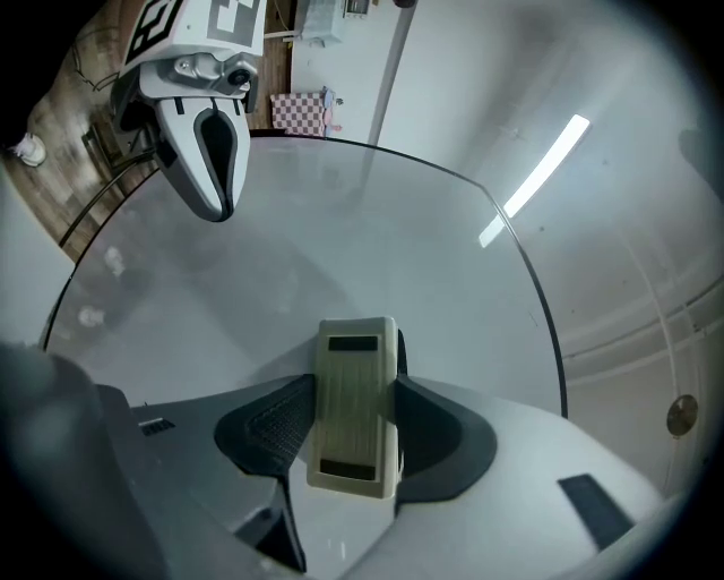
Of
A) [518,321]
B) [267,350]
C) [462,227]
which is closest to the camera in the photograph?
[267,350]

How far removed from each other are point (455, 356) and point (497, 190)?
9.312 ft

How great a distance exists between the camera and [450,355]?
0.447 ft

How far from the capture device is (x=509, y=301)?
18.1 centimetres

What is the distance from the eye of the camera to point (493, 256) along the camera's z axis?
0.21 metres

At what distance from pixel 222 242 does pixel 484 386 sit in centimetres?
29.1

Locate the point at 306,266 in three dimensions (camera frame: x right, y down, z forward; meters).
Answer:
(-0.049, -0.020, 0.147)

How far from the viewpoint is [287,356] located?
11.2cm

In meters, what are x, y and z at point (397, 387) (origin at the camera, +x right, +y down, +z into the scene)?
(0.021, 0.057, 0.088)

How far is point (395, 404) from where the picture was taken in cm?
8.7

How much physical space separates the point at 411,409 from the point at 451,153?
3.08 meters

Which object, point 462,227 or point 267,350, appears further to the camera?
point 462,227

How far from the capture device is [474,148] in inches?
70.54

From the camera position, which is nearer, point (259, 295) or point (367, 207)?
point (259, 295)

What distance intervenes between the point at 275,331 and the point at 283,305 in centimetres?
2.1

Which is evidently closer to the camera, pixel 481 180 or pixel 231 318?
pixel 231 318

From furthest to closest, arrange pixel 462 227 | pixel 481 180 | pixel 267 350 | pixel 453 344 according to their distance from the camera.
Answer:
pixel 481 180 > pixel 462 227 > pixel 453 344 > pixel 267 350

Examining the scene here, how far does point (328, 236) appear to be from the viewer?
0.17 meters

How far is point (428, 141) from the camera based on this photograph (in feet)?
6.18

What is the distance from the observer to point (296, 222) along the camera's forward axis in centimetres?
16.8

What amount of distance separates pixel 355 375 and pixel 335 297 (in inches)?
2.58

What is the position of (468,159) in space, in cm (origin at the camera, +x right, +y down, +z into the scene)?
(161.4, -194.8, 195.5)

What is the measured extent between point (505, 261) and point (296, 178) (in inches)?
13.02
